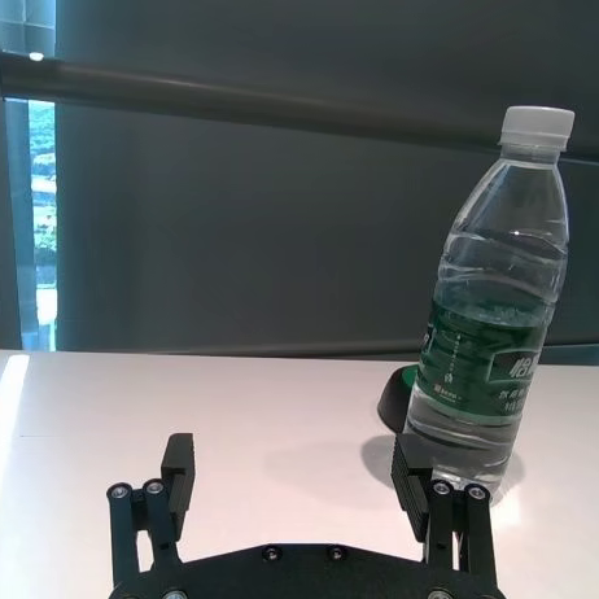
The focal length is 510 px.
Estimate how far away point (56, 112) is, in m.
0.77
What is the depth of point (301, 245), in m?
0.96
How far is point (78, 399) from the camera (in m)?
0.37
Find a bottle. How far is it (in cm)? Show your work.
Pixel: (503, 253)
Opposite edges: (438, 278), (553, 309)
Apparent size = sqrt((553 - 438)^2 + (309 - 278)^2) = 119 px
Physical size: about 6.0 cm
Depth = focal length * physical size / apparent size = 510 * 6.0 / 119 = 25.7 cm
